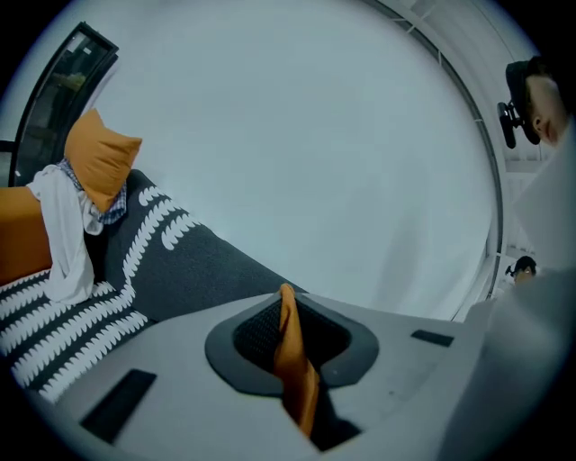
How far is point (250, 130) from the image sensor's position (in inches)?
12.33

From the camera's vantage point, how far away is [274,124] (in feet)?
1.040

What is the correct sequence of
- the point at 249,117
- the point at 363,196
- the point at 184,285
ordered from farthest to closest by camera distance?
the point at 363,196 → the point at 249,117 → the point at 184,285

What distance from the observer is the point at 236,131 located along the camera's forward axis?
0.309m

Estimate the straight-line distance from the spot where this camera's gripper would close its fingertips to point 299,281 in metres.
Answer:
0.300

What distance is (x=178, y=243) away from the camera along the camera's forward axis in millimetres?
263

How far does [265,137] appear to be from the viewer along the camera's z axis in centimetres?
32.1

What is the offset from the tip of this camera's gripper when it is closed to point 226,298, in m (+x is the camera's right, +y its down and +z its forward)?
(-0.150, 0.108, 0.170)

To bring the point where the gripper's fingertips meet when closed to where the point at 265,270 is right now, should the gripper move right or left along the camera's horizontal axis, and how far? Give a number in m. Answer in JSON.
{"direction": "left", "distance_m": 0.066}

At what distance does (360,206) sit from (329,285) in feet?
0.875

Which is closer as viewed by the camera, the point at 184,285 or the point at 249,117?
the point at 184,285

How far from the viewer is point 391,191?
382 millimetres

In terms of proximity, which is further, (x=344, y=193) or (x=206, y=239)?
(x=344, y=193)

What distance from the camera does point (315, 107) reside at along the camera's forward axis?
0.318 metres

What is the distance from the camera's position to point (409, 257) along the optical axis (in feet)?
1.425

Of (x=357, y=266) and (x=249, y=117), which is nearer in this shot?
(x=249, y=117)

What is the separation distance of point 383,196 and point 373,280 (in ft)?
0.976

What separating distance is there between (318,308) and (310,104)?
1.588ft

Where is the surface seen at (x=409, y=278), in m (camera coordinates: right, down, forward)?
(0.531, 0.216, 0.454)

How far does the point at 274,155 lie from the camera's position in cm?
33.2

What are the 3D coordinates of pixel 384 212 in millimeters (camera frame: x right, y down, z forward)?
(322, -54, 391)

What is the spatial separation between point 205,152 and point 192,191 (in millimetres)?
113

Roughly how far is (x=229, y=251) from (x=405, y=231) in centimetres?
59.4

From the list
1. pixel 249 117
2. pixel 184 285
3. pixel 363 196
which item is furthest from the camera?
pixel 363 196

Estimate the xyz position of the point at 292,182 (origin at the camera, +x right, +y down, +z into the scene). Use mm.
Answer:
(15, -125, 348)

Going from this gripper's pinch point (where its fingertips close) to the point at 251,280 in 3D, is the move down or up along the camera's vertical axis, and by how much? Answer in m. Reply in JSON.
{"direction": "down", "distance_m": 0.071}

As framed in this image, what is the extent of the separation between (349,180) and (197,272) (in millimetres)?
464
